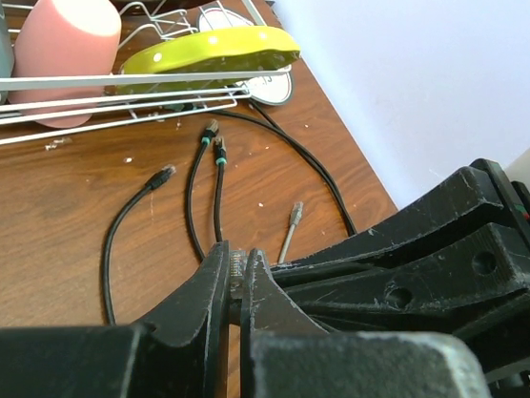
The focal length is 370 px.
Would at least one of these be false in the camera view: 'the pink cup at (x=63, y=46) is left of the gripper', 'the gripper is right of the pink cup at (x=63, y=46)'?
No.
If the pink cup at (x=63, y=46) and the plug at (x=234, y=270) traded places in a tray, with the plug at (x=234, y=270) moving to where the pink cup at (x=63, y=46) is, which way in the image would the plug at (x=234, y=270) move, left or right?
Left.
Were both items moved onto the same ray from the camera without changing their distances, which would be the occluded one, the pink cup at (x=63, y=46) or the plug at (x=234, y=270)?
The pink cup.
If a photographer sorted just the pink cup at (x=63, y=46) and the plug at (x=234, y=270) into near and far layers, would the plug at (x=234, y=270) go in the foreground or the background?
The foreground.
